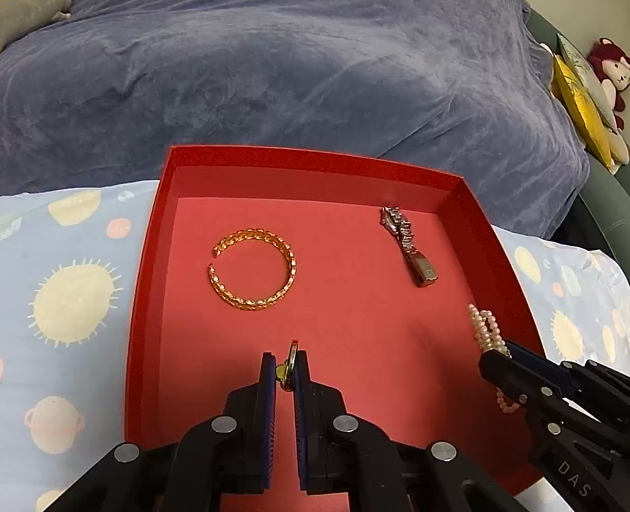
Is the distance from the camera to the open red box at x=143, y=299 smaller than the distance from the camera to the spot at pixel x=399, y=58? yes
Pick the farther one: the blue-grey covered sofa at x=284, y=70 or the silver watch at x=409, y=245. the blue-grey covered sofa
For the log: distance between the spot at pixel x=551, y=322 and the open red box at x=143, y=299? about 36.1 cm
